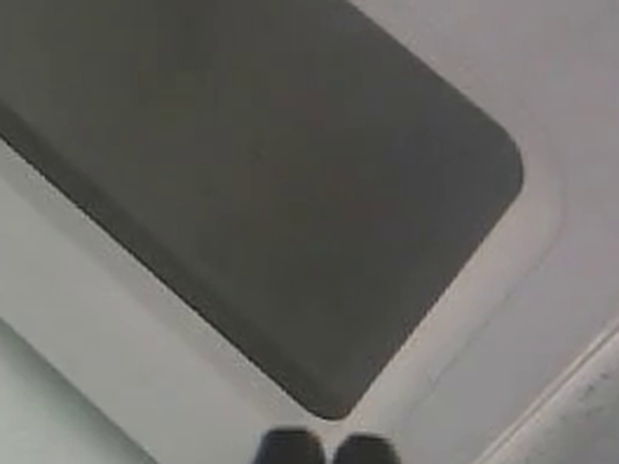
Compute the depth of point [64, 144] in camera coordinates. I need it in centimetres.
around 31.6 centimetres
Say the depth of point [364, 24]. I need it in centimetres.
around 22.4 centimetres
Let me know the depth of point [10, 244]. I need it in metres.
around 0.348 metres
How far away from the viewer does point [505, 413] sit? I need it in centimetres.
around 24.9 centimetres
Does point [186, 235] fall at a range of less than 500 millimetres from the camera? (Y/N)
Y
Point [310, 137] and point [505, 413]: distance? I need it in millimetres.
around 73 millimetres
